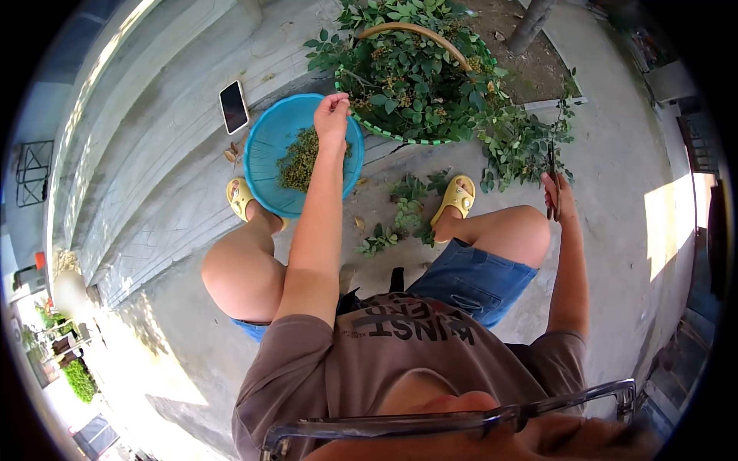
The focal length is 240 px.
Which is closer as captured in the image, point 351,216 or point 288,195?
point 288,195

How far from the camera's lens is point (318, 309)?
0.29m

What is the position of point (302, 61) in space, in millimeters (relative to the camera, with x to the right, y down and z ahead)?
(-168, -486, 494)

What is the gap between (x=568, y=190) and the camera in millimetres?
338

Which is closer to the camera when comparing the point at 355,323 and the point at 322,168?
the point at 355,323

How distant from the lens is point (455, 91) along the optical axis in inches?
19.20

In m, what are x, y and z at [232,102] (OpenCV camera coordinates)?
(-0.385, -0.405, 0.529)

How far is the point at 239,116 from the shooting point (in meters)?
0.54

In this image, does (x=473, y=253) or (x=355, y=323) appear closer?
(x=355, y=323)

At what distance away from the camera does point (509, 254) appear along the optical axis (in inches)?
14.67

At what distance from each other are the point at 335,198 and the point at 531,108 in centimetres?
92.0

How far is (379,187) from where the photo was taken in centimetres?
84.6

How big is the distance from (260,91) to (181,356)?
176.7 centimetres

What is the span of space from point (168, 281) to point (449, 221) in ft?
5.00

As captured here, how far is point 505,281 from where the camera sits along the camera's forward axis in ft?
1.23

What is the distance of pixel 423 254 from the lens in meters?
0.86

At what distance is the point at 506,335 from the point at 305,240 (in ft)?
3.29

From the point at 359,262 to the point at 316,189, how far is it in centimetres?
55.7

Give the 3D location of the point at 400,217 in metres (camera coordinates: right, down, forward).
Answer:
(0.131, -0.084, 0.853)

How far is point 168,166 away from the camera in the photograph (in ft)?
1.97

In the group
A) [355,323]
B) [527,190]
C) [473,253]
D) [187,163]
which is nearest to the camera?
[355,323]

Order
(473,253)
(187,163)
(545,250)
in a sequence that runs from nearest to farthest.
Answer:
1. (545,250)
2. (473,253)
3. (187,163)

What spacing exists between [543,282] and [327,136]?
1.06 m
